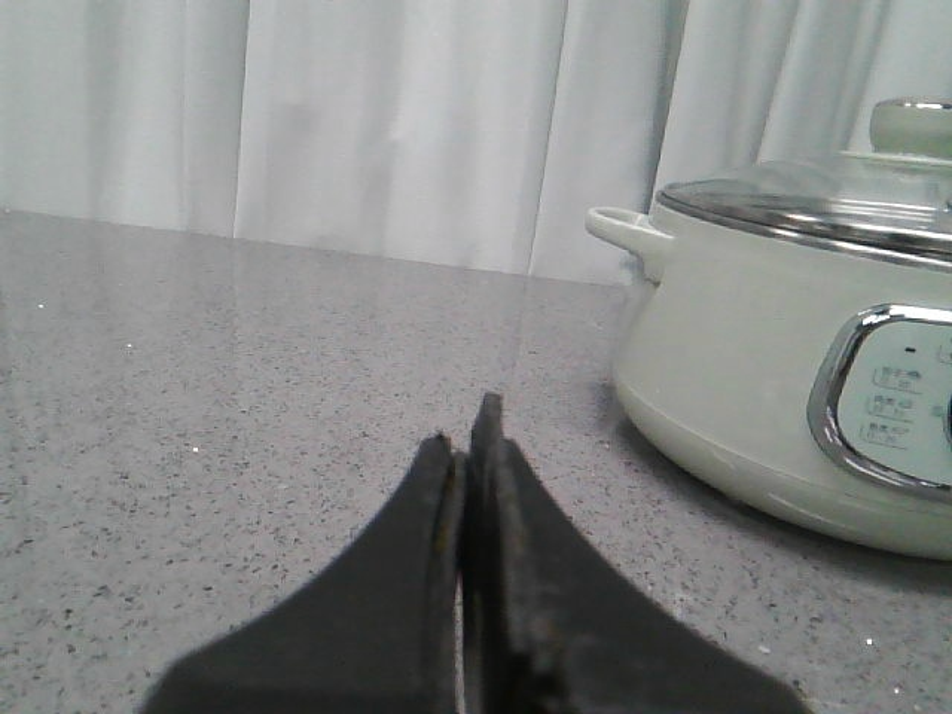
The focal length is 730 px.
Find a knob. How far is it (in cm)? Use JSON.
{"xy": [911, 125], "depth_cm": 35.7}
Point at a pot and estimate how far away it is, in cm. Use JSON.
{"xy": [774, 372], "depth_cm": 30.9}
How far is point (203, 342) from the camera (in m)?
0.474
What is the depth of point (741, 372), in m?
0.319
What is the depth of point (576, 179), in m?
0.756
